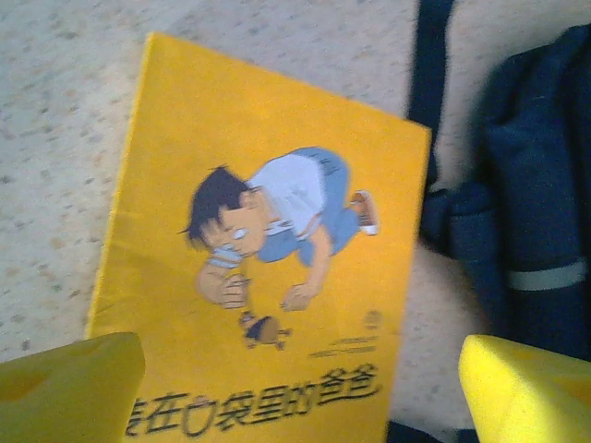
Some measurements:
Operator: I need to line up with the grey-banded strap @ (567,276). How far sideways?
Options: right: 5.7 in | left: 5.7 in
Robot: right: 5.7 in
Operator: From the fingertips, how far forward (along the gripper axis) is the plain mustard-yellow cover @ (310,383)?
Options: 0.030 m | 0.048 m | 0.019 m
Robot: 0.048 m
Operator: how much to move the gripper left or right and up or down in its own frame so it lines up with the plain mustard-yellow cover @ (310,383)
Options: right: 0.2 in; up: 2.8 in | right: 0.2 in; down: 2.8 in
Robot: right: 0.2 in; down: 2.8 in
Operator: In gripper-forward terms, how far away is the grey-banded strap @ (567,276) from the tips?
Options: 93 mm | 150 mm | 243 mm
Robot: 93 mm
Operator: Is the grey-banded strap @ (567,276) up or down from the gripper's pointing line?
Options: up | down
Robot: down
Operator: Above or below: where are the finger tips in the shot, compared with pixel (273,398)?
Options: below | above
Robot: above
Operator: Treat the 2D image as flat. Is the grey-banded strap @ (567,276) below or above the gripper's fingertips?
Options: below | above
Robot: above
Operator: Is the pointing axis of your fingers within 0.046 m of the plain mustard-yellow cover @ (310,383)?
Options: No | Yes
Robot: No
